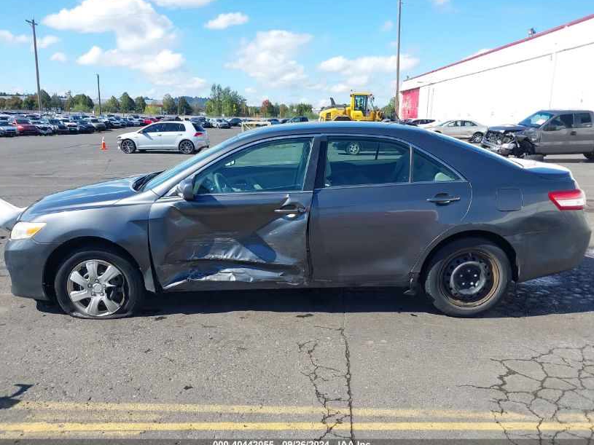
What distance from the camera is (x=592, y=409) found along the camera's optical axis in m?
3.05

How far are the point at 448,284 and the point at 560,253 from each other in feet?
3.42

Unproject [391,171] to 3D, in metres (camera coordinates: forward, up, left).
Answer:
(4.35, 0.45, -0.84)

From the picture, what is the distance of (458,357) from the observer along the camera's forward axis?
3.69 meters

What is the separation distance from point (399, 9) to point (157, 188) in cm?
4717

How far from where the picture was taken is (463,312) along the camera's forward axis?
4.38 metres

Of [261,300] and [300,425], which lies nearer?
[300,425]

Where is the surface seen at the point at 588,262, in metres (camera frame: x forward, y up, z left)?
(6.00, -0.49, -3.55)

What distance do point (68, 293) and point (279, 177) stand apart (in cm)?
211

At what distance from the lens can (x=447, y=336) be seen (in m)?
4.05

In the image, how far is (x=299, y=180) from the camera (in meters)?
4.29

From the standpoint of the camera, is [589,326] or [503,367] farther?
[589,326]

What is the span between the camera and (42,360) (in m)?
3.68

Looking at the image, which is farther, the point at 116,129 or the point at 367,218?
the point at 116,129

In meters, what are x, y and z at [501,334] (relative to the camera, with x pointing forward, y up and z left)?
(4.09, -0.93, -1.70)

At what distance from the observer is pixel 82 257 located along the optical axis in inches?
166

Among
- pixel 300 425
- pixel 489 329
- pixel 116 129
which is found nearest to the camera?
pixel 300 425

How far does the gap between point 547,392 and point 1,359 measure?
389 centimetres

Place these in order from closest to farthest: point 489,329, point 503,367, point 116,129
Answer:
1. point 503,367
2. point 489,329
3. point 116,129

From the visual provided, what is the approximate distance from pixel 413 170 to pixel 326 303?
4.93ft

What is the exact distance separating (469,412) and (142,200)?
118 inches

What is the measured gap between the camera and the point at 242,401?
10.4 ft

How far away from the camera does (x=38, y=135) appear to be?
155 feet
